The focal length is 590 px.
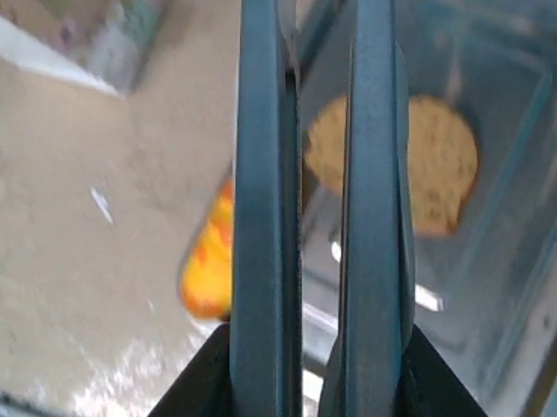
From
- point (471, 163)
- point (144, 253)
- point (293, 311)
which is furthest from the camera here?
point (144, 253)

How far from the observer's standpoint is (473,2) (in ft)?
1.317

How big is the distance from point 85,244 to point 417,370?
1.357ft

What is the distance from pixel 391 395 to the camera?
77mm

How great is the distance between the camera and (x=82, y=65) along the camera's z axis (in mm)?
398

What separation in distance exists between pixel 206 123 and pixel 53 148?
0.128 meters

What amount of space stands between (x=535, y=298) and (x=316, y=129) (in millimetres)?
177

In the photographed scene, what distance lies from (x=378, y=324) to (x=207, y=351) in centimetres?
2.3

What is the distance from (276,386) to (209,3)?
0.422 m

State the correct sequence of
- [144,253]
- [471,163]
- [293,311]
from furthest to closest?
[144,253] → [471,163] → [293,311]

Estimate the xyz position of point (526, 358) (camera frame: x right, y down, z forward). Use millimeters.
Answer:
(154, 93, 369)

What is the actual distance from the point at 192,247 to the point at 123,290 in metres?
0.061

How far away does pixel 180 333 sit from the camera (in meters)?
0.430

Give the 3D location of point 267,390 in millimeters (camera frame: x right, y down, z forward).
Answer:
(-1, 23, 78)

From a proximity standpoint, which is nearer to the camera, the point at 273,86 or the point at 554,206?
the point at 273,86

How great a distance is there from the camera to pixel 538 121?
382 millimetres

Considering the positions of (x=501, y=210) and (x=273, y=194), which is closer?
(x=273, y=194)

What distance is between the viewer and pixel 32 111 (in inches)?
18.98

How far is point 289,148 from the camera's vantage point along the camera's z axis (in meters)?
0.089

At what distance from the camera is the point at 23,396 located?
45.4 cm

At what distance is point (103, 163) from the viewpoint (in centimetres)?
46.0

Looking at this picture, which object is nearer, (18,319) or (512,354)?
(512,354)

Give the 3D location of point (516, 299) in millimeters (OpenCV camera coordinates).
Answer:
(151, 58, 374)
